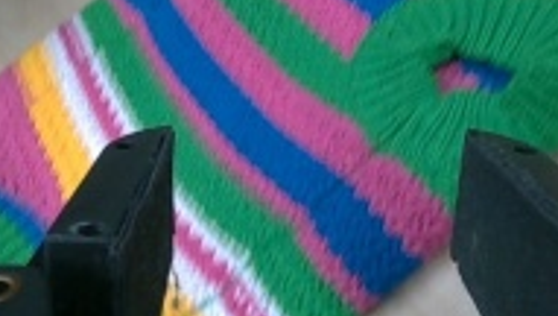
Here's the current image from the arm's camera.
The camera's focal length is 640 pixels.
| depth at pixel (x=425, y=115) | 16.8 cm |
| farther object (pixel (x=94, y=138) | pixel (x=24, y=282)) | pixel (x=94, y=138) |
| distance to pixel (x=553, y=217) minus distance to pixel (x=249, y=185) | -10.3 cm |
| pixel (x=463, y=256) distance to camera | 10.6 cm |
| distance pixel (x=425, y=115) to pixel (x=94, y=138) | 10.9 cm |
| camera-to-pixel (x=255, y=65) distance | 20.1 cm |
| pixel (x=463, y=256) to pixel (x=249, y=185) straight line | 8.3 cm |
